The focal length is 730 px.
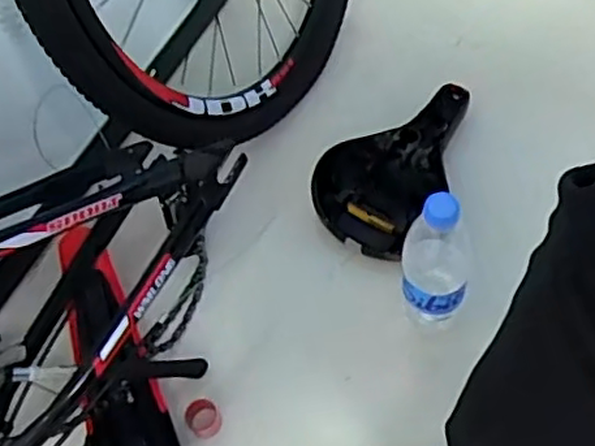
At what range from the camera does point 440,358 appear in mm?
755

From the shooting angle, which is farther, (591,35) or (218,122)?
(591,35)

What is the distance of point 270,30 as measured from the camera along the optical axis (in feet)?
2.921

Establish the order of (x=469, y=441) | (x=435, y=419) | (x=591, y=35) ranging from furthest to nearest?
(x=591, y=35) → (x=435, y=419) → (x=469, y=441)

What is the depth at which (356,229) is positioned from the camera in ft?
2.720

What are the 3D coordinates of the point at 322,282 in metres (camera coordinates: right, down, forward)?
(0.028, 0.067, 0.813)

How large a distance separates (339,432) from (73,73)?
432 mm

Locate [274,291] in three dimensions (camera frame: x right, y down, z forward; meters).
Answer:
(-0.026, 0.077, 0.810)

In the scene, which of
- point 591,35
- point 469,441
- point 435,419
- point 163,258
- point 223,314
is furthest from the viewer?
point 591,35

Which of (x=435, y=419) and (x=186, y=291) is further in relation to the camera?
(x=186, y=291)

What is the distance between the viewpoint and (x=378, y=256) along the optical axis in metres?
0.812

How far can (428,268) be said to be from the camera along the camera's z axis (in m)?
0.734

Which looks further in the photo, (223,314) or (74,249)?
(223,314)

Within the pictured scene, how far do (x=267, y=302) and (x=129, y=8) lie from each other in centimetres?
33.4

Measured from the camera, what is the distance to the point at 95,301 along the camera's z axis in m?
0.777

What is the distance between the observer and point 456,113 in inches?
34.94

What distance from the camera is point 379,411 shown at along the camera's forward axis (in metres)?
0.742

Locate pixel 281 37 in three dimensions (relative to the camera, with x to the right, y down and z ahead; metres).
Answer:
(-0.020, -0.235, 0.923)

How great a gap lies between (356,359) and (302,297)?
0.302 ft

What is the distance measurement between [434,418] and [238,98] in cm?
41.9

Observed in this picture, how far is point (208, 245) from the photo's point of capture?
846mm

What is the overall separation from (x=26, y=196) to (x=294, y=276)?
29.3cm

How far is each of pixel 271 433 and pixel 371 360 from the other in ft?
0.419
